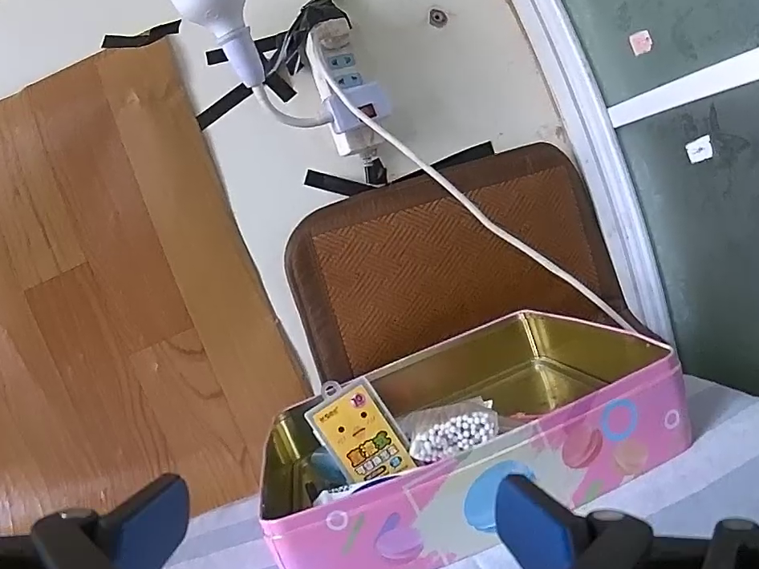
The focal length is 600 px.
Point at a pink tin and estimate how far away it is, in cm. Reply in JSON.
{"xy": [604, 397], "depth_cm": 32.2}
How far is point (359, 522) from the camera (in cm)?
32.3
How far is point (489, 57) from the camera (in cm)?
56.5
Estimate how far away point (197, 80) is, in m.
0.564
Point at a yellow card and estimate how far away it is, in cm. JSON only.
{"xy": [355, 427], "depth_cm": 40.1}
